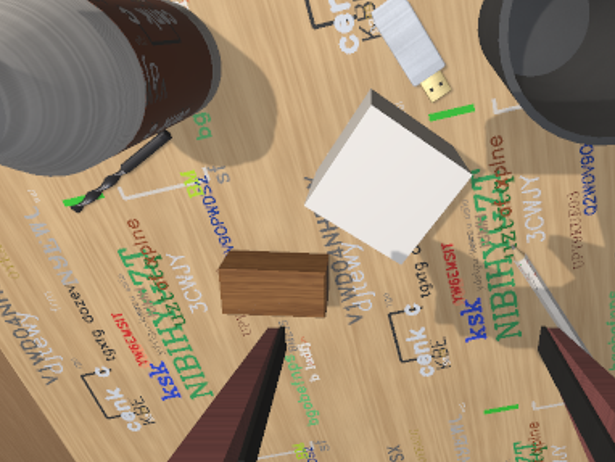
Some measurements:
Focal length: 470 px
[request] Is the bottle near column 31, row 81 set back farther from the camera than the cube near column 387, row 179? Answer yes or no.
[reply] no
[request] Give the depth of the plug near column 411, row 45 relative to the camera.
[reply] Estimated at 22.0 centimeters.
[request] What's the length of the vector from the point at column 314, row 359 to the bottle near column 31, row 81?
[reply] Somewhere around 23.4 centimeters.
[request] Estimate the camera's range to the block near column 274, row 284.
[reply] 26.5 centimeters, roughly.
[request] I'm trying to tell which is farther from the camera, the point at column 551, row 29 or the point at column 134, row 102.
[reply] That would be the point at column 551, row 29.
